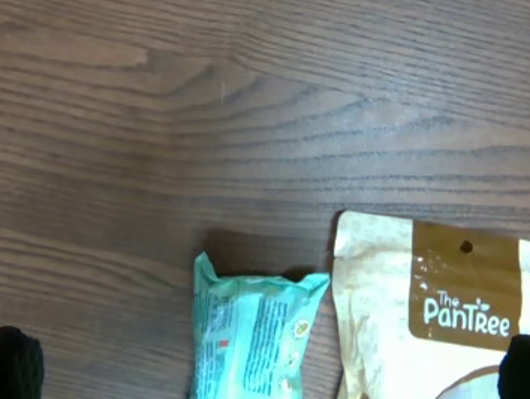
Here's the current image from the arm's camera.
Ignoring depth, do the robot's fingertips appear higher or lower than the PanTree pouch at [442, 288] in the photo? lower
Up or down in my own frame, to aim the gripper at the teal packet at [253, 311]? down
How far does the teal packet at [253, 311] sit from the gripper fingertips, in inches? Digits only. 6.9
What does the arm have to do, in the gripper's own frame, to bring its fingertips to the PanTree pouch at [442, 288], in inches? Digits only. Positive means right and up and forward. [3.9, -4.0, 5.9]
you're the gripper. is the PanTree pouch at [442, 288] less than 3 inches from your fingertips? no
